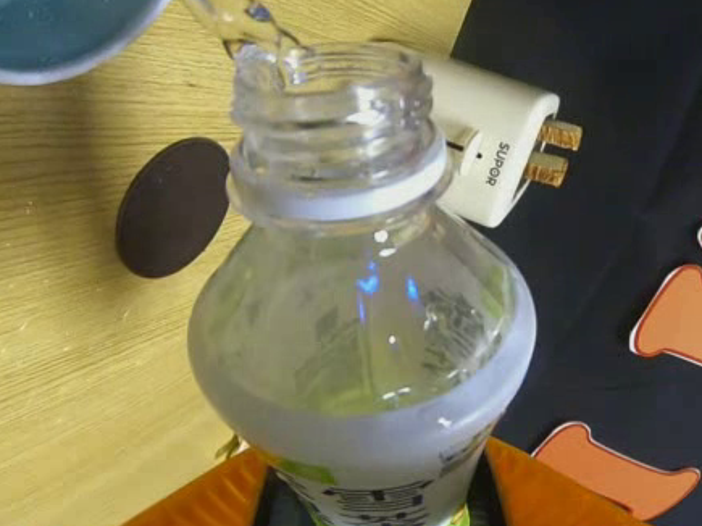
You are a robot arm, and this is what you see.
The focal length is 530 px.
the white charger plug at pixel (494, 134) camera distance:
388 mm
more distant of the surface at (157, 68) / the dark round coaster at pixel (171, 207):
the dark round coaster at pixel (171, 207)
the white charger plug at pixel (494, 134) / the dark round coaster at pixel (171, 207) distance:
249 mm
